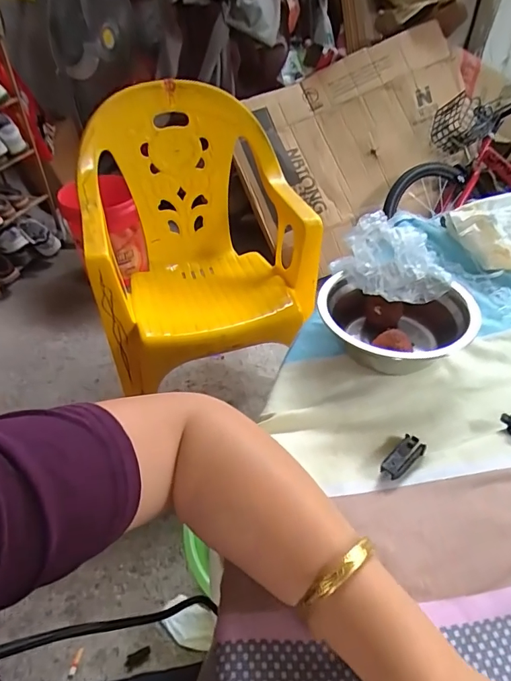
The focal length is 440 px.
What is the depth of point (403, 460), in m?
0.315
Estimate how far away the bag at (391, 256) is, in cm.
41.3
